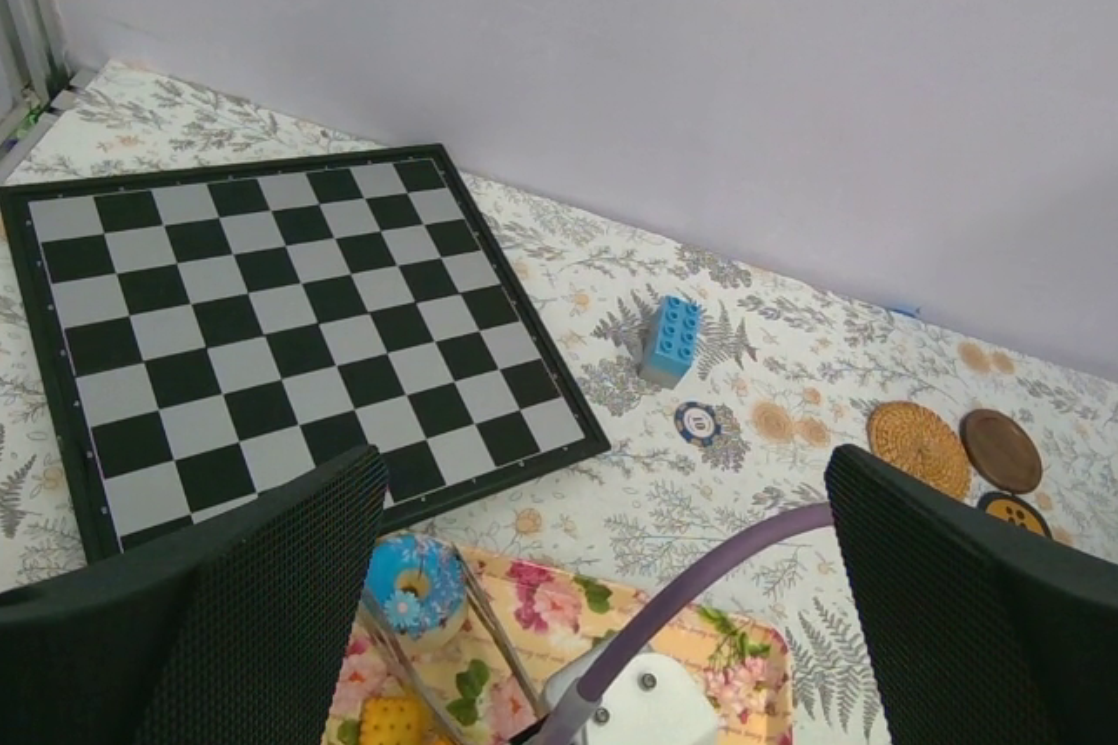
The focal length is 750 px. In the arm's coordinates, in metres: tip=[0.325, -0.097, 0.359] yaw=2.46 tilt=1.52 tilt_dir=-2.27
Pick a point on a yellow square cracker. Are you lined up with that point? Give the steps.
Yellow square cracker: pixel (392, 716)
Going straight down, the gripper lands at: (394, 742)
Error right in the image ≈ -0.003 m
Error up in the image ≈ 0.013 m
Image right, in the arm's axes = (cos(yaw), sin(yaw)) = (cos(2.46), sin(2.46)) = (-0.777, 0.630)
Image up, in the arm's axes = (-sin(yaw), cos(yaw)) = (-0.630, -0.777)
Move = error right * image right + error up * image up = -0.003 * (-0.777, 0.630) + 0.013 * (-0.630, -0.777) = (-0.006, -0.012) m
Target = tip + move = (0.325, -0.097) + (-0.006, -0.012) = (0.319, -0.109) m
Distance to move = sqrt((-0.006)^2 + (-0.012)^2) = 0.013 m
Lined up (within 0.02 m)? 0.013 < 0.02, so yes
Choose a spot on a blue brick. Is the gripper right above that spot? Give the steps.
Blue brick: pixel (669, 350)
Going straight down, the gripper lands at: (394, 742)
Error right in the image ≈ 0.158 m
Error up in the image ≈ 0.286 m
Image right, in the arm's axes = (cos(yaw), sin(yaw)) = (cos(2.46), sin(2.46)) = (-0.777, 0.630)
Image up, in the arm's axes = (-sin(yaw), cos(yaw)) = (-0.630, -0.777)
Move = error right * image right + error up * image up = 0.158 * (-0.777, 0.630) + 0.286 * (-0.630, -0.777) = (-0.303, -0.123) m
Target = tip + move = (0.325, -0.097) + (-0.303, -0.123) = (0.022, -0.220) m
Distance to move = sqrt((-0.303)^2 + (-0.123)^2) = 0.327 m
Lined up (within 0.02 m)? 0.327 >= 0.02, so no
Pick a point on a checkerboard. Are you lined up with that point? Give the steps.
Checkerboard: pixel (281, 312)
Going straight down, the gripper lands at: (394, 742)
Error right in the image ≈ -0.124 m
Error up in the image ≈ 0.256 m
Image right, in the arm's axes = (cos(yaw), sin(yaw)) = (cos(2.46), sin(2.46)) = (-0.777, 0.630)
Image up, in the arm's axes = (-sin(yaw), cos(yaw)) = (-0.630, -0.777)
Move = error right * image right + error up * image up = -0.124 * (-0.777, 0.630) + 0.256 * (-0.630, -0.777) = (-0.065, -0.277) m
Target = tip + move = (0.325, -0.097) + (-0.065, -0.277) = (0.260, -0.374) m
Distance to move = sqrt((-0.065)^2 + (-0.277)^2) = 0.285 m
Lined up (within 0.02 m)? 0.285 >= 0.02, so no
